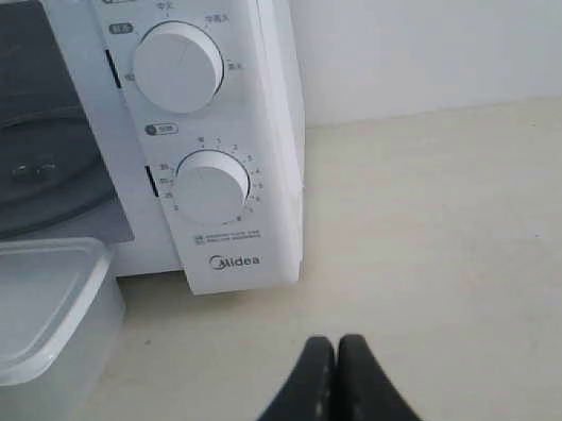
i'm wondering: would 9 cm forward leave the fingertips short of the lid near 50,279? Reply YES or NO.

YES.

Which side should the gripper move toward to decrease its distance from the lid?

Left.

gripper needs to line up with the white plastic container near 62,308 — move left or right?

Left.

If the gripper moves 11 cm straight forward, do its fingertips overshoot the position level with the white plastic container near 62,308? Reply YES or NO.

NO.

